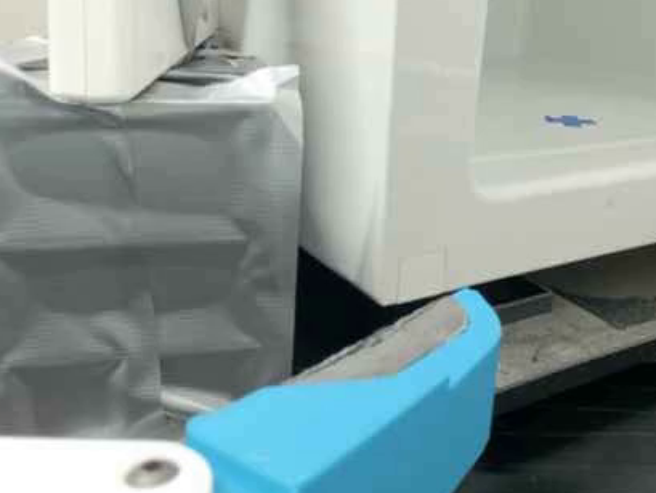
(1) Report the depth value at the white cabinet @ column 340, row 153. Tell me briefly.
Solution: Somewhere near 23.1 centimetres.
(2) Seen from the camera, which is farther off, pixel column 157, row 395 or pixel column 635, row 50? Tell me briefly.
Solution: Pixel column 635, row 50 lies farther out.
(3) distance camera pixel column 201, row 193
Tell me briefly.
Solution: That's 19.9 centimetres.
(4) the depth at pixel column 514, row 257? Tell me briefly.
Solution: Close to 24.5 centimetres.
